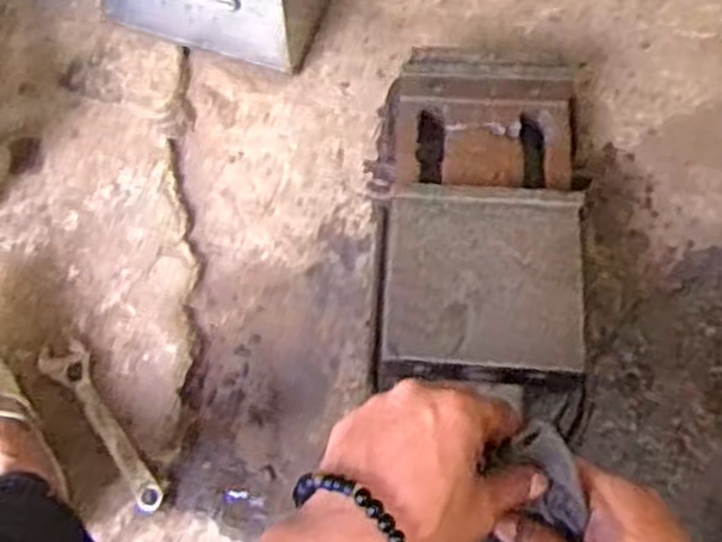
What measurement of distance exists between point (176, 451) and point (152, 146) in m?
0.350

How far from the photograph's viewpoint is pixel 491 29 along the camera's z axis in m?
1.084

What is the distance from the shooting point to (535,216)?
2.759 ft

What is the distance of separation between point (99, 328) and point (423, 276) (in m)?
0.369

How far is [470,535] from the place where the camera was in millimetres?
420

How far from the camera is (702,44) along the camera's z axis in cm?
106.0

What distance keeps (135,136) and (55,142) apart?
0.357 ft

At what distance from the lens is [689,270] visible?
95.0 cm

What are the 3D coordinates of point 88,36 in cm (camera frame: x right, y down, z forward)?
(-35.2, -30.3, 108.7)

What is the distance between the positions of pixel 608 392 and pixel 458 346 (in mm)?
193

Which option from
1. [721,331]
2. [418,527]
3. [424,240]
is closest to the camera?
[418,527]

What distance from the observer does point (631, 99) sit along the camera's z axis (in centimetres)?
102.8

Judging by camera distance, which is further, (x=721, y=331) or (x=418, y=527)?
(x=721, y=331)

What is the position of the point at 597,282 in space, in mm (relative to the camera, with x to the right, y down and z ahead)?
(251, 9, 943)

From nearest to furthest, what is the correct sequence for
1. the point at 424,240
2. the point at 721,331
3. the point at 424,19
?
the point at 424,240, the point at 721,331, the point at 424,19

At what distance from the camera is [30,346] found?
955 mm

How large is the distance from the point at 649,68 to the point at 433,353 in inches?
19.43

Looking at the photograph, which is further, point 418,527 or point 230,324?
point 230,324

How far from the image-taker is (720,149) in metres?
0.995

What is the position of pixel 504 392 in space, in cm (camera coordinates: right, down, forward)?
(12.6, 10.4, 79.6)

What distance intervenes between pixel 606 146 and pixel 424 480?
0.691 m

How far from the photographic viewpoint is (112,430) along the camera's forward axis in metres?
0.917

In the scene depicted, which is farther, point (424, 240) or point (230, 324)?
point (230, 324)
